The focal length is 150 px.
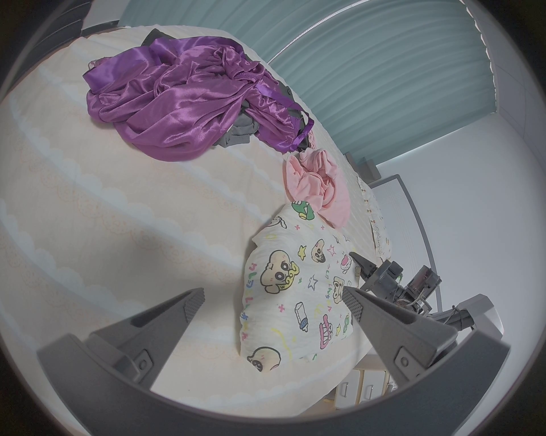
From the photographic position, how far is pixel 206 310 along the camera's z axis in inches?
4.63

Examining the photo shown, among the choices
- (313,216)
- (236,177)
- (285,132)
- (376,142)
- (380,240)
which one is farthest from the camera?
(376,142)

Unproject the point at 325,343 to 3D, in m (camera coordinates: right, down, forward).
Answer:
(0.072, 0.168, 0.153)

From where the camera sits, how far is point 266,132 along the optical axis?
0.268 metres

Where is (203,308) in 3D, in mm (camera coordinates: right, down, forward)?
(-63, 84, 116)

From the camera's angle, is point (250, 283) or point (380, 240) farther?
point (380, 240)

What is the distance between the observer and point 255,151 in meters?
0.257

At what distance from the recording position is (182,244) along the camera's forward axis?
12.4cm

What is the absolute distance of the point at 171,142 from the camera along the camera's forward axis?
0.115 meters

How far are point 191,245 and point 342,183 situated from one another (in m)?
0.338

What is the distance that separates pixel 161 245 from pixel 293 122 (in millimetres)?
331

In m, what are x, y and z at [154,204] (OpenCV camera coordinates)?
(-0.110, -0.013, 0.115)

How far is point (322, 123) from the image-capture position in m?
1.277

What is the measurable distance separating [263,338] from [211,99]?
24.4 centimetres

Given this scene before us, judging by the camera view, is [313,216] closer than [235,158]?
No

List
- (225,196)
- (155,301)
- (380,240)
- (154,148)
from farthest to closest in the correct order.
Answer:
(380,240), (225,196), (154,148), (155,301)

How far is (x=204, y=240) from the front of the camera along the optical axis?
14.1 centimetres

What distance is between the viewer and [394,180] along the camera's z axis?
1319mm

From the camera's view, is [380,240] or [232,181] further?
[380,240]

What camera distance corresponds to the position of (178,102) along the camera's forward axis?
10.1 cm

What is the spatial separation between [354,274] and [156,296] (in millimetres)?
361

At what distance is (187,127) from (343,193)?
34.3 centimetres

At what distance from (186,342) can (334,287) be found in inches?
8.70
